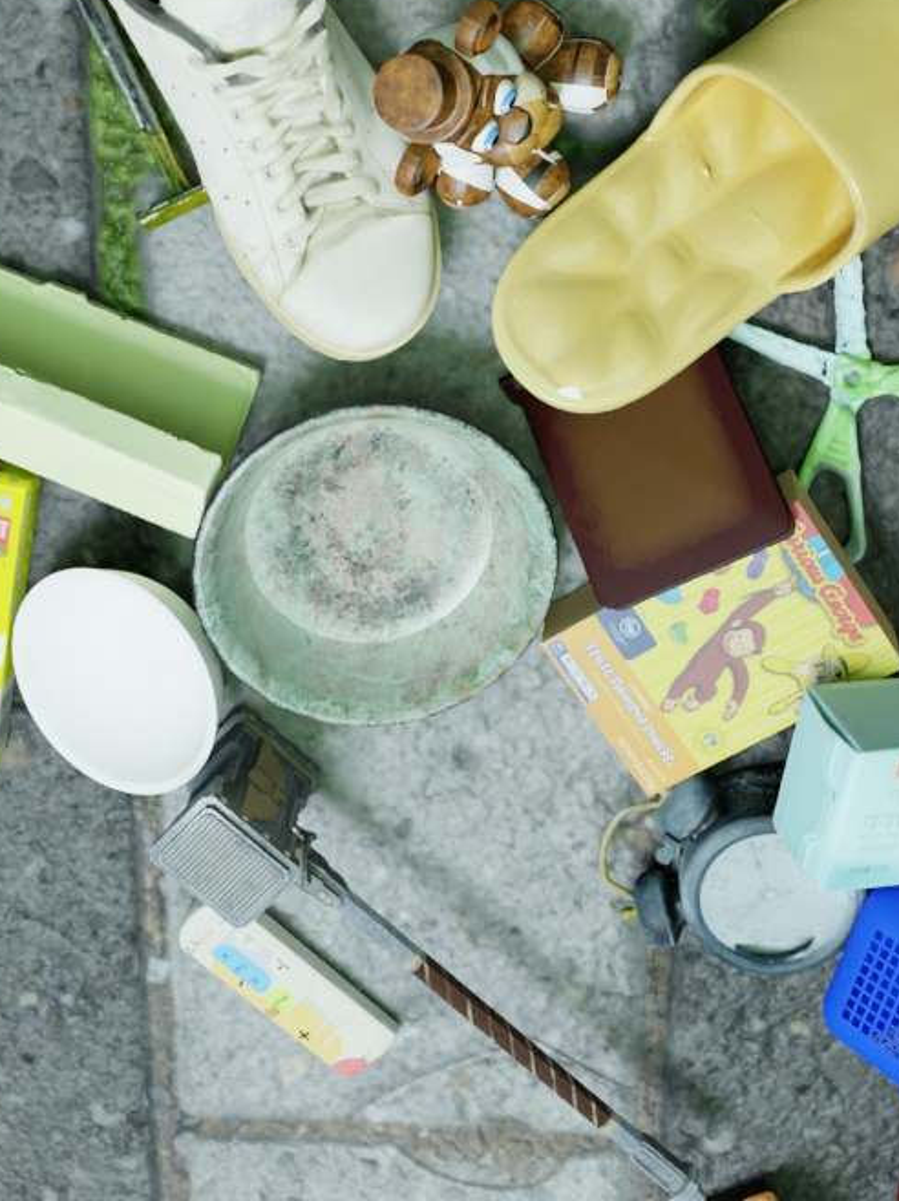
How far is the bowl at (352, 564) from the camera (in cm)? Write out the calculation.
Edges: (192, 564), (556, 564)
Real size ≈ 15.9 cm
Apparent size = 556 - 192 = 364 px
Focal length ≈ 1680 px
Depth = focal length * real size / apparent size = 1680 * 15.9 / 364 = 73.4 cm
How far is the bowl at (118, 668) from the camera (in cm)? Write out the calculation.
Edges: (118, 571), (118, 791)
Real size ≈ 10.0 cm
Apparent size = 791 - 571 = 220 px
Depth = focal length * real size / apparent size = 1680 * 10.0 / 220 = 76.4 cm
